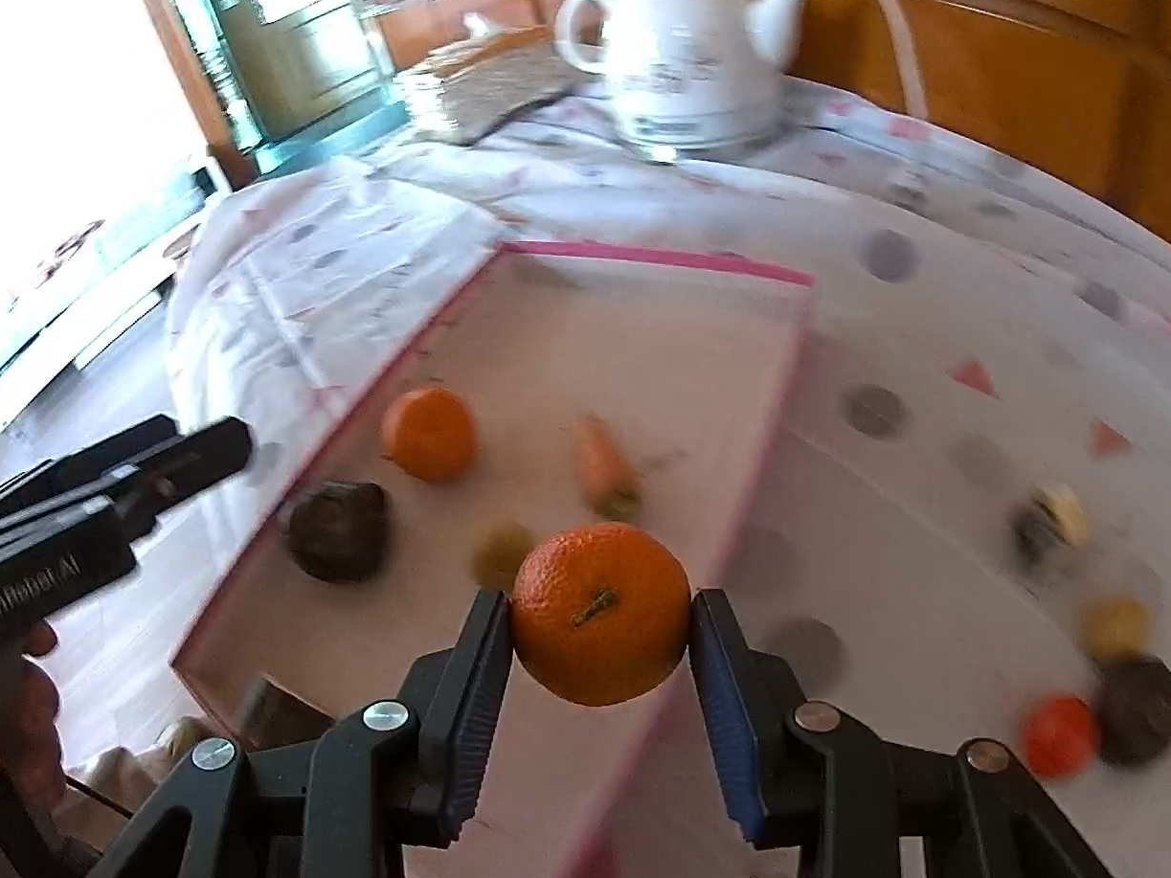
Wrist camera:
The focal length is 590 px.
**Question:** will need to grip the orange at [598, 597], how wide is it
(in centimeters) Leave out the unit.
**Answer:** 3.5

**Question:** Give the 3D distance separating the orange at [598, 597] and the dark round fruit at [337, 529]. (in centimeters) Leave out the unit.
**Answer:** 15.7

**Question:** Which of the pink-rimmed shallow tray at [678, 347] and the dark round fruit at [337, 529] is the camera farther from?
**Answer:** pink-rimmed shallow tray

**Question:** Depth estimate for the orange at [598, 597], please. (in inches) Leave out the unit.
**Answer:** 4.2

